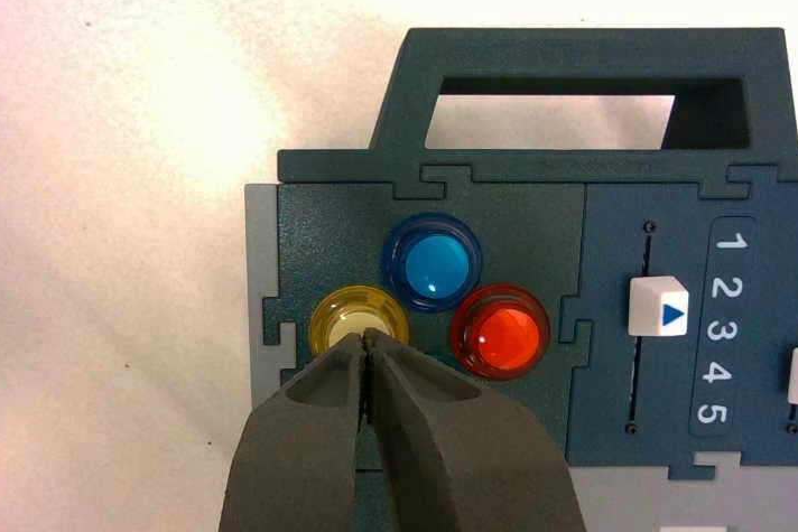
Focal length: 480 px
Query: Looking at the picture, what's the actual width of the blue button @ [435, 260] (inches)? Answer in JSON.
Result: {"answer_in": 0.8}
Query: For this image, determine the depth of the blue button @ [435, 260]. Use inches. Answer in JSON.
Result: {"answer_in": 5.9}
